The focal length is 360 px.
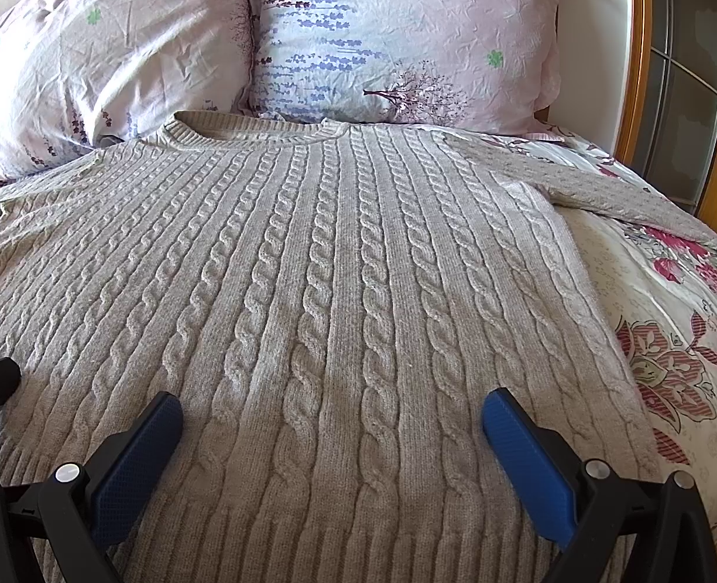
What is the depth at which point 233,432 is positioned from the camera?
3.88 inches

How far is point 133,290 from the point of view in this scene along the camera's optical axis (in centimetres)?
14.6

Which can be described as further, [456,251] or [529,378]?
[456,251]

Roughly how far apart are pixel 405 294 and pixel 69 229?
23.4 cm

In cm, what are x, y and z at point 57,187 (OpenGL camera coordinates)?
(-31.8, 11.3, -27.3)

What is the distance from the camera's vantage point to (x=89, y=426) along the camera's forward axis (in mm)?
89

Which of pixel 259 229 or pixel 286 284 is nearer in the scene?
pixel 286 284

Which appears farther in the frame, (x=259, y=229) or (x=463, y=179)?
(x=463, y=179)

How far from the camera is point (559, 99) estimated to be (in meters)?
0.484

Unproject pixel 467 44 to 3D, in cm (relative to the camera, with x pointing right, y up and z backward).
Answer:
(13.1, 28.4, -33.3)

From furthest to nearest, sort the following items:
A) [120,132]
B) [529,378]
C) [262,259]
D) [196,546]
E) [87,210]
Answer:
[120,132] > [87,210] > [262,259] > [529,378] > [196,546]

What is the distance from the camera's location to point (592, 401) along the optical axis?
0.354ft

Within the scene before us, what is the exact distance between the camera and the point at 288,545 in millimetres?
74

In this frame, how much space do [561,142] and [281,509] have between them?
596 millimetres

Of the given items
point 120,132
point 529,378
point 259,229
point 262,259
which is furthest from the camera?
point 120,132

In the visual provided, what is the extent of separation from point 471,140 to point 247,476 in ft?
1.326

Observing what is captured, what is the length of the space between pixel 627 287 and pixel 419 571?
0.188m

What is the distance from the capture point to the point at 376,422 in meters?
0.104

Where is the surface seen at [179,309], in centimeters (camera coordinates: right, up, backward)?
(-7.5, -0.7, -13.9)

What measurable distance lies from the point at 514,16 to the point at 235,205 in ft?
1.308

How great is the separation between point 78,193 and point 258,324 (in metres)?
0.269

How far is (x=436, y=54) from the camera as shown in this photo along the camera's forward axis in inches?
13.52

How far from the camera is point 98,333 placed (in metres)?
0.122
